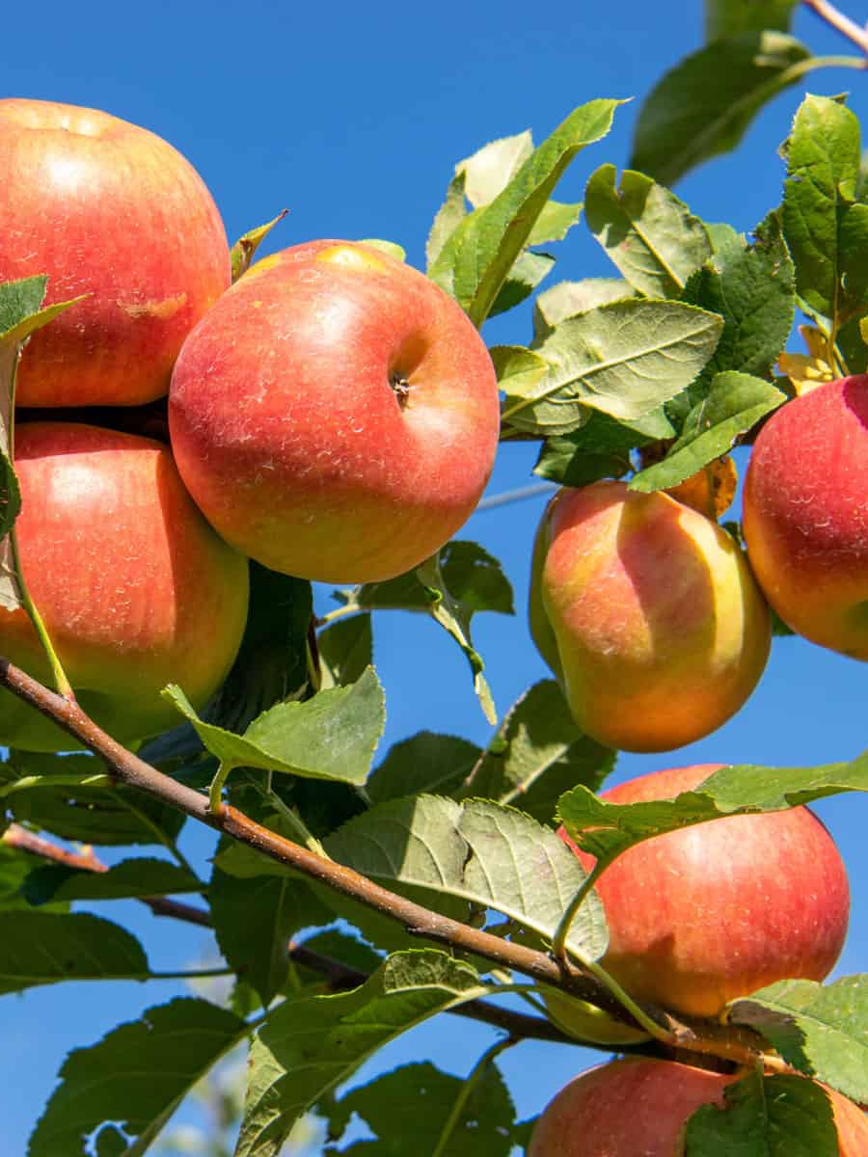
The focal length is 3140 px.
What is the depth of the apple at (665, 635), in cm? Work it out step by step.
Edges: (652, 492), (652, 754)
Actual size ≈ 6.6 cm
Apparent size = 754 - 492 = 262 px
Depth = focal length × actual size / apparent size = 3140 × 6.6 / 262 = 79.1 cm
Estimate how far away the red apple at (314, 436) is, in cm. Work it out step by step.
Edges: (351, 249), (351, 585)
Actual size ≈ 7.8 cm
Apparent size = 585 - 249 = 336 px
Depth = focal length × actual size / apparent size = 3140 × 7.8 / 336 = 72.9 cm
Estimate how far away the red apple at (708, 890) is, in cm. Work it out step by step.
Edges: (596, 890), (850, 890)
Actual size ≈ 6.3 cm
Apparent size = 850 - 596 = 254 px
Depth = focal length × actual size / apparent size = 3140 × 6.3 / 254 = 77.9 cm
